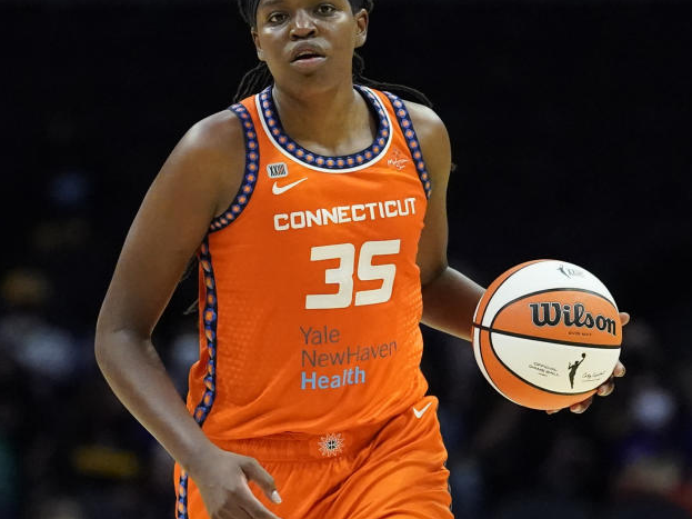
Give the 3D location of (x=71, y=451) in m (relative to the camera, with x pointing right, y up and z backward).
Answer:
(-1.77, -1.24, -20.08)

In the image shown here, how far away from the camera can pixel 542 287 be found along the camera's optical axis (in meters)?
8.35

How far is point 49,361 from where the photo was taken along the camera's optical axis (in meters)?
22.5

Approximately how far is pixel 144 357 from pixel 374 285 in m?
0.66

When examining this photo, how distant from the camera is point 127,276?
300 inches

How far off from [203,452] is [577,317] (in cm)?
145

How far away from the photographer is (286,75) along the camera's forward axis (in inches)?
310

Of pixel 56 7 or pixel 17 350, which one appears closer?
pixel 17 350

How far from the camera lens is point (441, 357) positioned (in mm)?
21912

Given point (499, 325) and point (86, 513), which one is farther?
point (86, 513)

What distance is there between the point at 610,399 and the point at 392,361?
39.6 ft

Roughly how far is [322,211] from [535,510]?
10.8 meters

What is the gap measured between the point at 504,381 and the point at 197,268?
2.97 feet

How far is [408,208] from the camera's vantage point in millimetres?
8010

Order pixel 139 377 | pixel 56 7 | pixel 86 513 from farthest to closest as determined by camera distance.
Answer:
pixel 56 7
pixel 86 513
pixel 139 377

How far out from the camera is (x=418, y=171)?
26.9 ft

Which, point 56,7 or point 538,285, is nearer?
point 538,285

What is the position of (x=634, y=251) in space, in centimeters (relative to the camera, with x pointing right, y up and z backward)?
(250, 7, -2699)

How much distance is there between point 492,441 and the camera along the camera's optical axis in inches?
792

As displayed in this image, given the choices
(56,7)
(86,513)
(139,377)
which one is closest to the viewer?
(139,377)

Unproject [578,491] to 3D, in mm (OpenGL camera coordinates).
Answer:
(1435, -1435, -19306)

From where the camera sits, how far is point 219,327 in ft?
26.1

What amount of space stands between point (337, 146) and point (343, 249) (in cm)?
42
